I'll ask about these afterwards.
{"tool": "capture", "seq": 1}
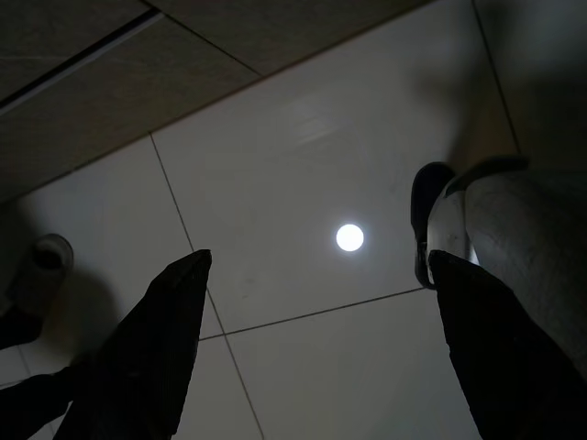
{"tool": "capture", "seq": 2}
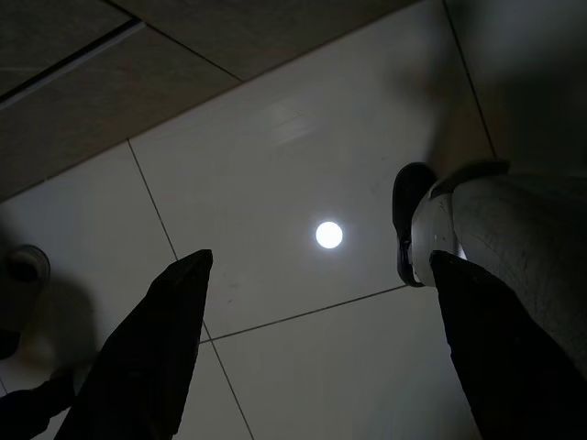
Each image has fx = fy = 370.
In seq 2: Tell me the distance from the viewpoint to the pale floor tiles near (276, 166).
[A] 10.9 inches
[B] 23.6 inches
B
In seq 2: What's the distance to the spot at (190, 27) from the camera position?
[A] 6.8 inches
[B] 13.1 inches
B
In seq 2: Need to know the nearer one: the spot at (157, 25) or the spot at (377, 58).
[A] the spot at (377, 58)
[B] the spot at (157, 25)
B
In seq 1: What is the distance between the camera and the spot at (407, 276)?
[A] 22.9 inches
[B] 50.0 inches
A
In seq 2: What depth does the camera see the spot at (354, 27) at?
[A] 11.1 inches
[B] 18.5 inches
B
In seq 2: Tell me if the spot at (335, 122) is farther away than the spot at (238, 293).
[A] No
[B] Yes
A
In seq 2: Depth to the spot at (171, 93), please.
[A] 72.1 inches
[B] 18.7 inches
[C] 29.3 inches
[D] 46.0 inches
B
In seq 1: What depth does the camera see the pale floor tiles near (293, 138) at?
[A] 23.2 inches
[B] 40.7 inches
A
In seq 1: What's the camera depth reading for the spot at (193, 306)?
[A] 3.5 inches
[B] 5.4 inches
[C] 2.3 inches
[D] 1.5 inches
A
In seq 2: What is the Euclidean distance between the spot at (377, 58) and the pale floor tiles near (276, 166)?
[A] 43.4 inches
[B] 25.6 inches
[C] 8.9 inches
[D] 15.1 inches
C
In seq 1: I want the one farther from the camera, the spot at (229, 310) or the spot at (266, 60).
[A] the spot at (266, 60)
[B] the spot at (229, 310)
B
